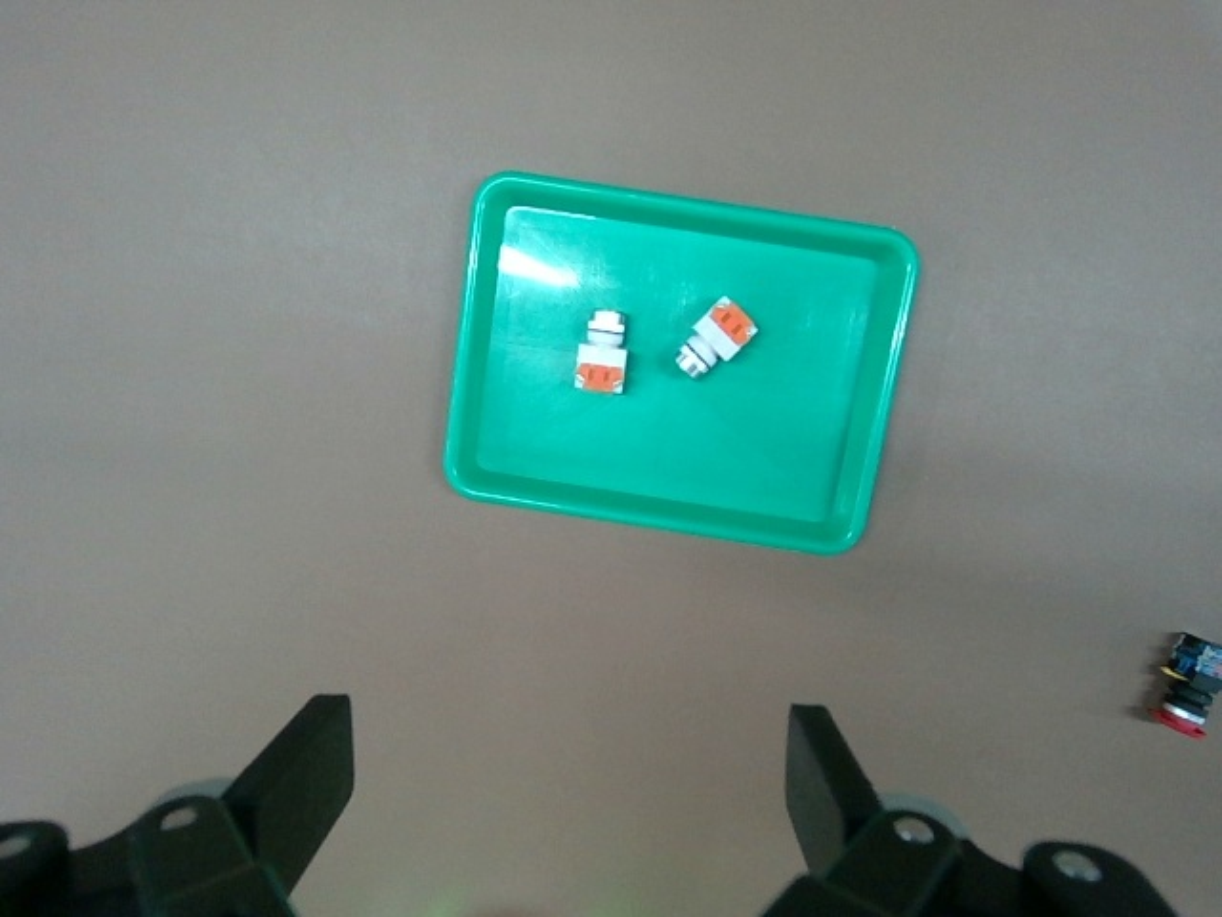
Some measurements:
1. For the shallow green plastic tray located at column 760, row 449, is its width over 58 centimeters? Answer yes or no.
no
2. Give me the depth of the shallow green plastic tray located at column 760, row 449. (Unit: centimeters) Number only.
60.1
